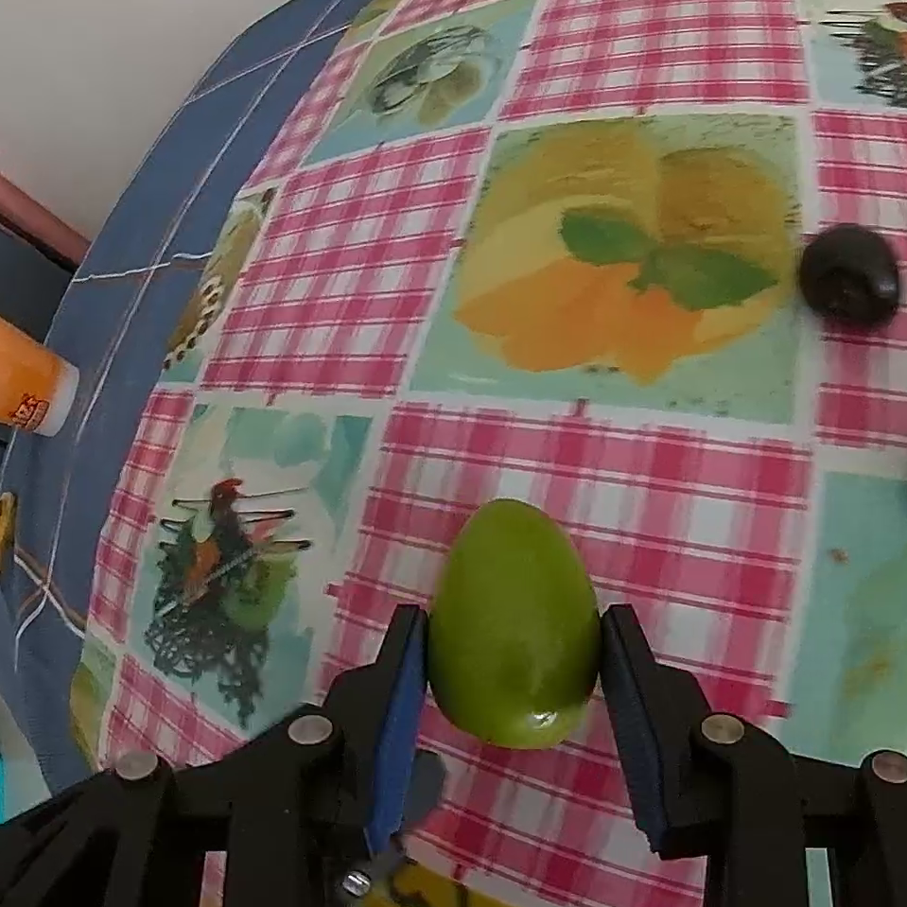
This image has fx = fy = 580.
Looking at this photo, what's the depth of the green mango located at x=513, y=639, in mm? 105 millimetres.
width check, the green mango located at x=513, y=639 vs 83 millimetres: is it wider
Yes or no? No.
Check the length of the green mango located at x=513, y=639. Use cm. 5.1 centimetres.
